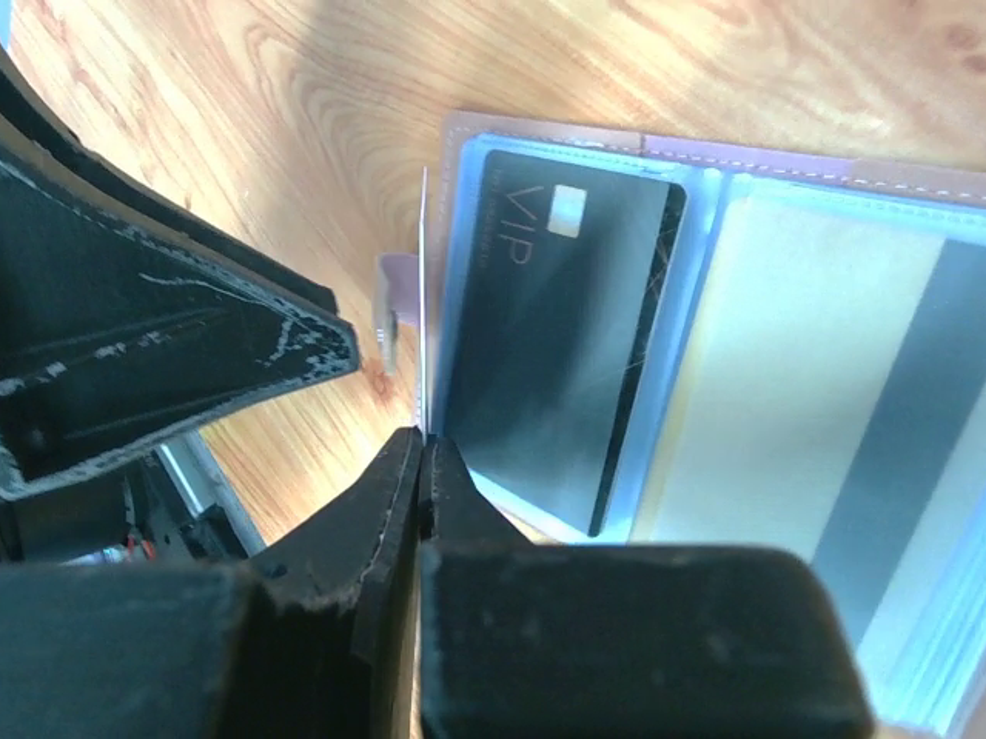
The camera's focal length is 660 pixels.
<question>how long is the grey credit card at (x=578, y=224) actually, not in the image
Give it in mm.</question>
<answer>84 millimetres end to end.</answer>
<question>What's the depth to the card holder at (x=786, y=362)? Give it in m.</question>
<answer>Its depth is about 0.129 metres.</answer>
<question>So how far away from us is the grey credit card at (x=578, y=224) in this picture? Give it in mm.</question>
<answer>Estimated at 152 millimetres.</answer>
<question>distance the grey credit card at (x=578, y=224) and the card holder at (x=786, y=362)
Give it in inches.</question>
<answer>Straight line: 2.1 inches.</answer>
